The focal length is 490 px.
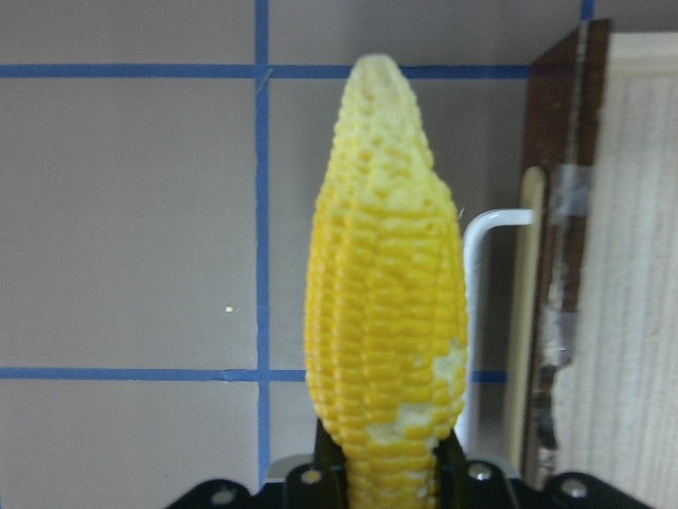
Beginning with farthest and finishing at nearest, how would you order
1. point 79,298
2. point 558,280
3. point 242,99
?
point 79,298 → point 242,99 → point 558,280

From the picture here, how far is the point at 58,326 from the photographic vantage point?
16.38 inches

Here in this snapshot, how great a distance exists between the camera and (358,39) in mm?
377

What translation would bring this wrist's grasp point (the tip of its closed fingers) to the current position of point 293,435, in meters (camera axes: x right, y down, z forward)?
(-0.054, 0.098, 0.267)

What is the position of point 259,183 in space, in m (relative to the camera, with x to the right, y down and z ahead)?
(-0.067, -0.058, 0.395)

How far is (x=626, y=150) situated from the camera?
1.196 ft

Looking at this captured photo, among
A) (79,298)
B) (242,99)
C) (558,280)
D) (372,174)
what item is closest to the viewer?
(372,174)

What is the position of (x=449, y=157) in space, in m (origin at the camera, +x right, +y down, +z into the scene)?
(0.085, -0.078, 0.390)

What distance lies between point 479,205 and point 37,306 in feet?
1.237

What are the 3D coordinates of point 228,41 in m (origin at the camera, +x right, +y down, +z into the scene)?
(-0.088, -0.166, 0.379)

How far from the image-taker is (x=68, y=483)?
1.432 ft

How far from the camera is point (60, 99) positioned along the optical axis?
0.388m

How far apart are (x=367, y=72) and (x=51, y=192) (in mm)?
372

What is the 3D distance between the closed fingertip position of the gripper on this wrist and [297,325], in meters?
0.257

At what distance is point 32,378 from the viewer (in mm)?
423

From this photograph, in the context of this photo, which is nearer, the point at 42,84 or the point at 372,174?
the point at 372,174

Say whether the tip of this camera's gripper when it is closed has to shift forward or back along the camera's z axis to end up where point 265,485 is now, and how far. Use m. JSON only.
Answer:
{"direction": "back", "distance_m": 0.040}

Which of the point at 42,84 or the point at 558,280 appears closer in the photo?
the point at 558,280

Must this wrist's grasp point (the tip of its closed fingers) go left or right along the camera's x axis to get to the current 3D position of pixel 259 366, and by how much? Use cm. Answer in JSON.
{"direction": "left", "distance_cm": 8.3}

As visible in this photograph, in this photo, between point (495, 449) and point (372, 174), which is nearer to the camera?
point (372, 174)

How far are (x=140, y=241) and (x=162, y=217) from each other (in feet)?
0.090

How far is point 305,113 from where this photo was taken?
0.386m

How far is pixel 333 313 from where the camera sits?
0.384ft

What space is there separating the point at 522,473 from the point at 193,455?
0.904 feet

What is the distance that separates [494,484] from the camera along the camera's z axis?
10.9cm

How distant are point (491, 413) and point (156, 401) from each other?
288 mm

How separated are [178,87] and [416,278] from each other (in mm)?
337
